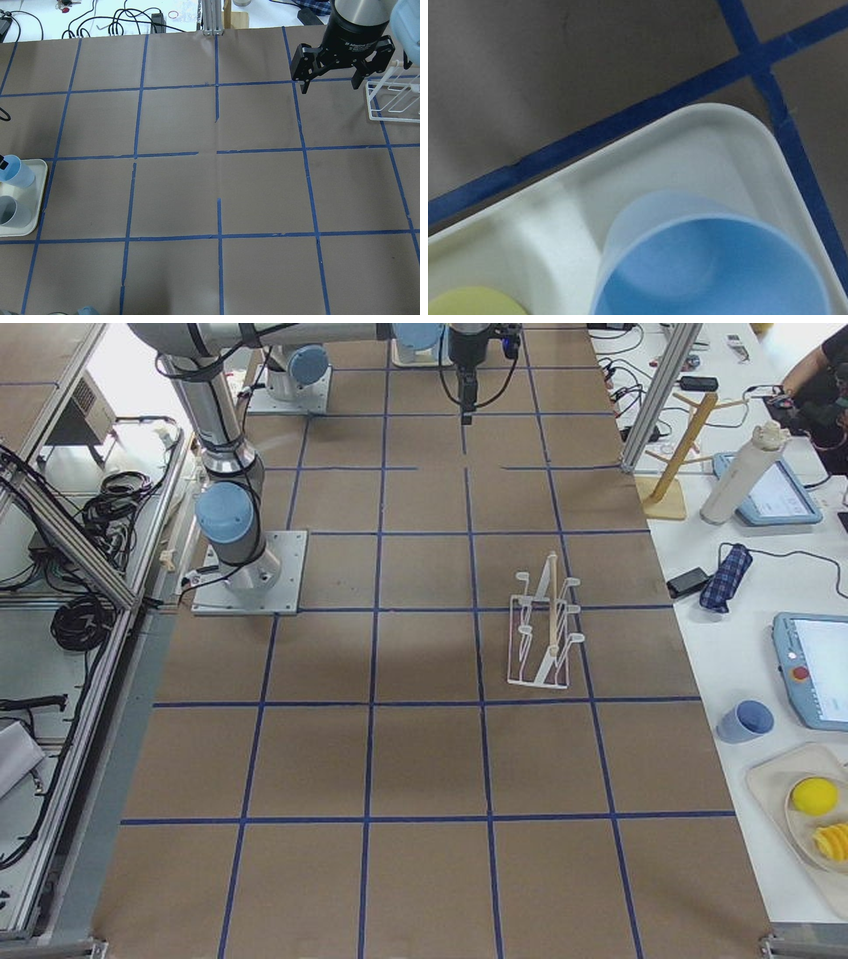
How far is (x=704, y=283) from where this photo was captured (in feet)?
0.823

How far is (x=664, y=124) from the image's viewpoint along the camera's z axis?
23.5 cm

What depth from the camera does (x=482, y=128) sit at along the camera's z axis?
23.3 centimetres

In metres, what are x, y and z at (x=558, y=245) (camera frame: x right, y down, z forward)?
(-0.037, 0.041, 0.244)

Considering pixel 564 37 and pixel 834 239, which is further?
pixel 834 239

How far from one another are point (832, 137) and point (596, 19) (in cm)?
12.1

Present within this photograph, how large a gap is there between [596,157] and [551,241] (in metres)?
0.044

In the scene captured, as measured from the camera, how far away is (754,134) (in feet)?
0.794

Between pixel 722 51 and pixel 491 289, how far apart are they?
0.491 feet

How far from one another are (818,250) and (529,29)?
16.3 centimetres

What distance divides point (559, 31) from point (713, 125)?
7.9 cm

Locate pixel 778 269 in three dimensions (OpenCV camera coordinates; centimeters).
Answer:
(5.0, 4.0, 19.6)

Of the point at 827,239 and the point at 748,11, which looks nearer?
the point at 748,11

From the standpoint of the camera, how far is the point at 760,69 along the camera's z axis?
0.806 feet

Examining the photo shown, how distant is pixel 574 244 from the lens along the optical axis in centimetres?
24.5

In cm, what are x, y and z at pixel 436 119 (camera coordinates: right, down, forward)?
(-8.8, -1.7, 23.0)

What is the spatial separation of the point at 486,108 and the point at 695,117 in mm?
92

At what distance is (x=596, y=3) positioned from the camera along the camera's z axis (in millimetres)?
232

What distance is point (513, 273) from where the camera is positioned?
0.797ft

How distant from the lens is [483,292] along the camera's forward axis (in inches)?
9.20
